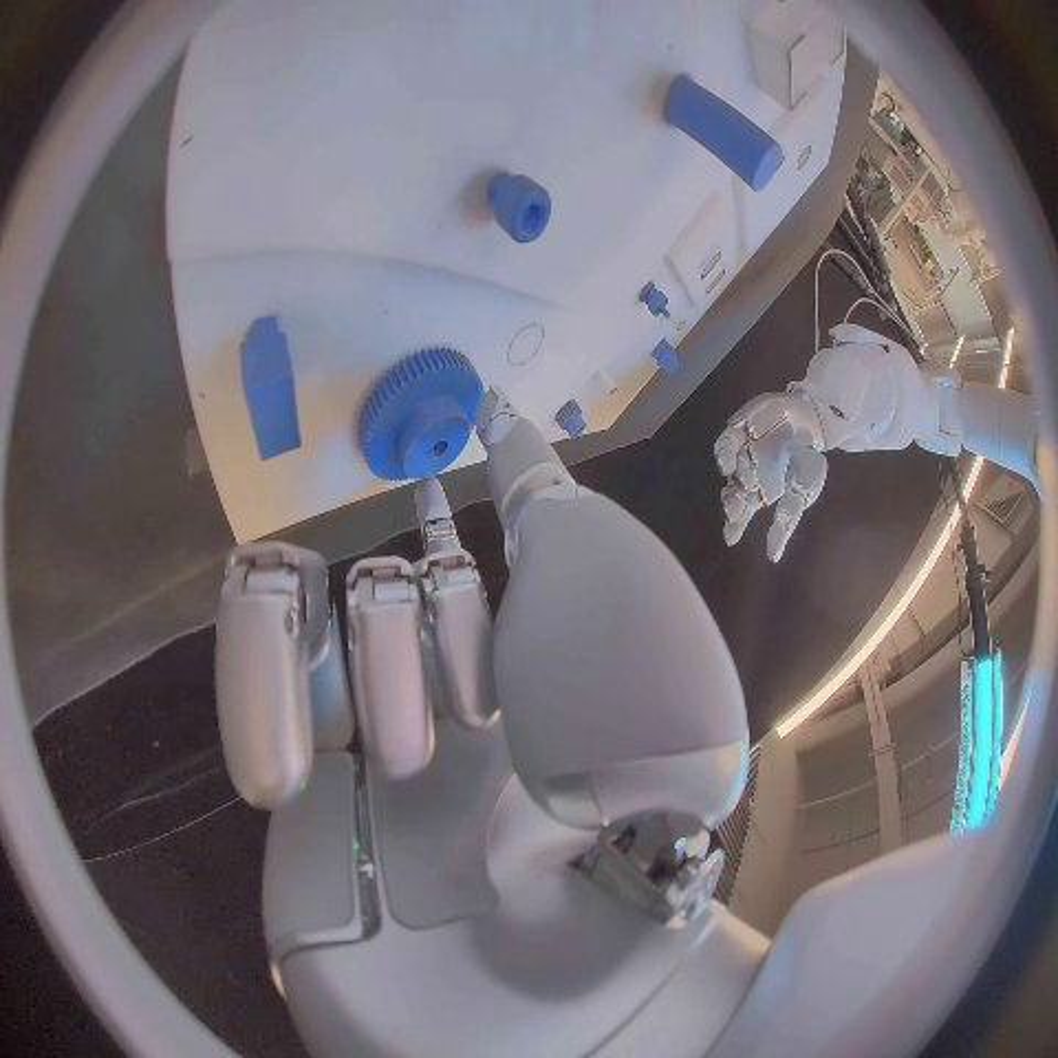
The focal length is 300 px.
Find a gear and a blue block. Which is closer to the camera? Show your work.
Gear: pixel (419, 415), depth ≈ 11.1 cm
Blue block: pixel (270, 382), depth ≈ 5.1 cm
Compare the depths: 5.1 < 11.1
Answer: blue block
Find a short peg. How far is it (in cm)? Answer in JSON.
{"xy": [521, 208], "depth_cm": 5.6}
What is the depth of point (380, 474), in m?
0.124
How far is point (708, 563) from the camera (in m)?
0.954
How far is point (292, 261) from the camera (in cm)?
5.1
